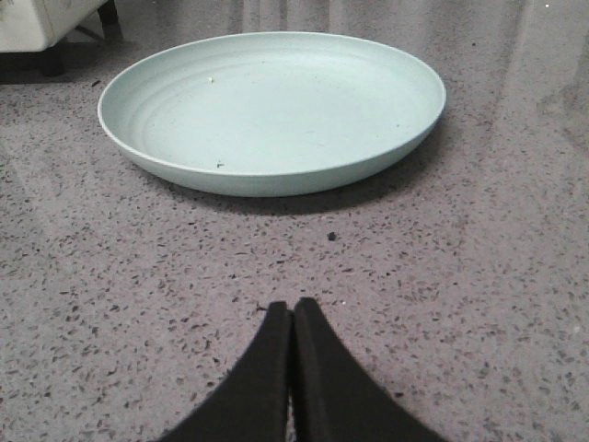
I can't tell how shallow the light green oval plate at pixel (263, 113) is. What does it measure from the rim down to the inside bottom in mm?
approximately 24 mm

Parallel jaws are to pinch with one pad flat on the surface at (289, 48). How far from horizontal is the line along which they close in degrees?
approximately 38 degrees

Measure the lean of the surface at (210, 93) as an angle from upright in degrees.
approximately 87 degrees

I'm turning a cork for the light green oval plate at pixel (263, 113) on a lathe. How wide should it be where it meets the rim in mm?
approximately 194 mm

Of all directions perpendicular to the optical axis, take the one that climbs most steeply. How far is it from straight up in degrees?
approximately 39 degrees

